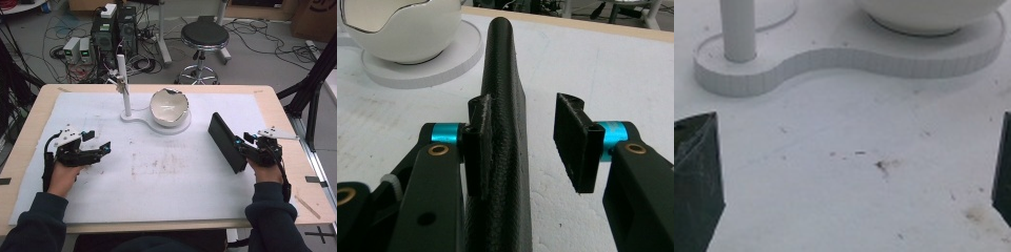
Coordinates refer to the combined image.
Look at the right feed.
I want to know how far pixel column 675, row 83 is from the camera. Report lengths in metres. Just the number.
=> 0.259
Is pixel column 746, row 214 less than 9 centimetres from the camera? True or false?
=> False.
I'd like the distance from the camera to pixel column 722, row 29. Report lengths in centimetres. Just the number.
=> 25.1
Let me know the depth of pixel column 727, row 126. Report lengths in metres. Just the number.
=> 0.233
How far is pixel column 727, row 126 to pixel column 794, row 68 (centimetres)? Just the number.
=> 6.5
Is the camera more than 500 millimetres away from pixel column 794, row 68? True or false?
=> False.
